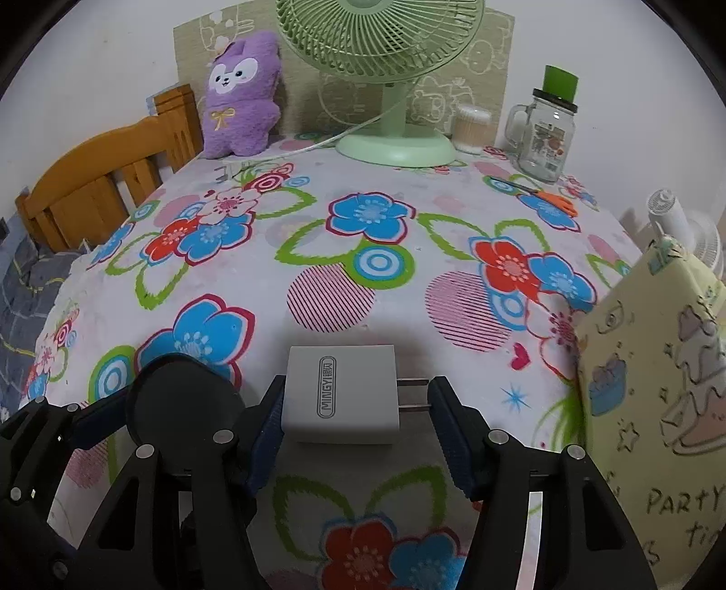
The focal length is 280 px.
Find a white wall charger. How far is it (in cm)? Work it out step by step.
Pixel: (342, 392)
Edge pixels: (283, 393), (398, 395)
Span in pixels = √((398 - 283)² + (395 - 393)²) = 115 px
Physical span ≈ 4.5 cm
Distance from the camera = focal length × physical span / span in pixels = 280 × 4.5 / 115 = 11.0 cm
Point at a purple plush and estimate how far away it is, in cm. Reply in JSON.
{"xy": [242, 93], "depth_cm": 28.4}
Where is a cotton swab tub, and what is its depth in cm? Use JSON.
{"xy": [472, 127], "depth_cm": 33.6}
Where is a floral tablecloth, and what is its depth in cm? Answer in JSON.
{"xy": [363, 236], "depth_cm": 21.2}
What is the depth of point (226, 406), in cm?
10.8
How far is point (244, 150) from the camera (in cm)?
34.2
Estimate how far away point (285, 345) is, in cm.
14.9
